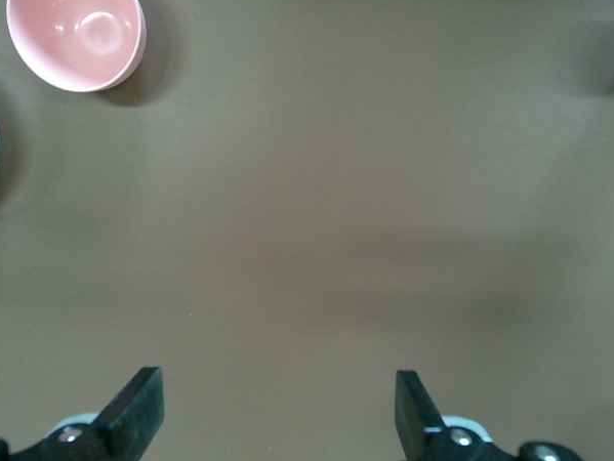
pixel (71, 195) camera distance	489 mm
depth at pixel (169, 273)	502 mm
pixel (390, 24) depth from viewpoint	441 mm
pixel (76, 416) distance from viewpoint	546 mm
